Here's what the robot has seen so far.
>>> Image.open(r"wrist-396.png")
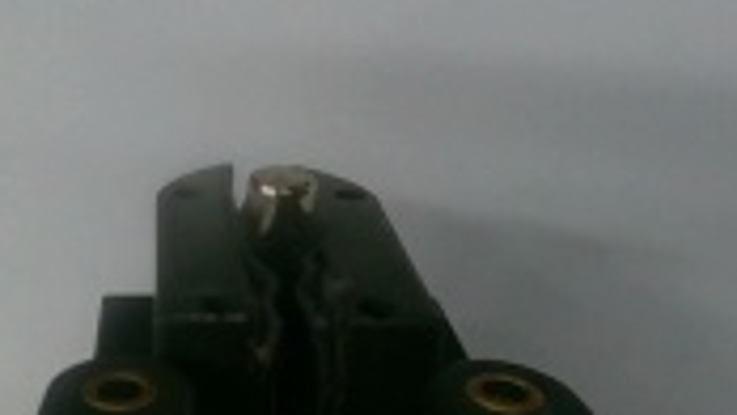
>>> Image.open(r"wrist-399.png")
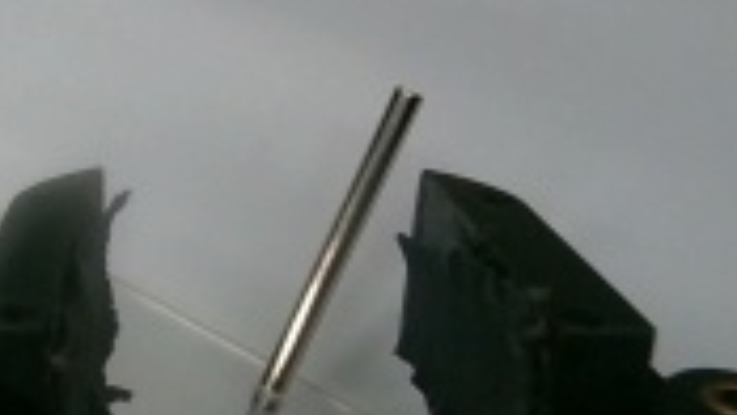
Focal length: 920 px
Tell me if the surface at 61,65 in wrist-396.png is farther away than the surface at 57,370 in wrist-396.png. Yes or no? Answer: Yes
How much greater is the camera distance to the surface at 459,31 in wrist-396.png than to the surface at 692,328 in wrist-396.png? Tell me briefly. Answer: Roughly 3cm.
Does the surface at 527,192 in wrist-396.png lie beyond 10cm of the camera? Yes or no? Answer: Yes
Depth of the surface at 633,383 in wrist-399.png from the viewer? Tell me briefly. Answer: It's 8cm away.
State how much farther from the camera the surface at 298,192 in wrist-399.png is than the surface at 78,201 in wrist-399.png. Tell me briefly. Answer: 13cm more distance.
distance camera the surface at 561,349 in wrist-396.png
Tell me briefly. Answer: Depth: 13cm.
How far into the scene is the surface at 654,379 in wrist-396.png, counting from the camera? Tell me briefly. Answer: Close to 13cm.
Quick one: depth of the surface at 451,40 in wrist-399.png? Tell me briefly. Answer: Around 25cm.
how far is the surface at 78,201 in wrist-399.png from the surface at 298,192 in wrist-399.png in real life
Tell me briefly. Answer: That's roughly 13cm.
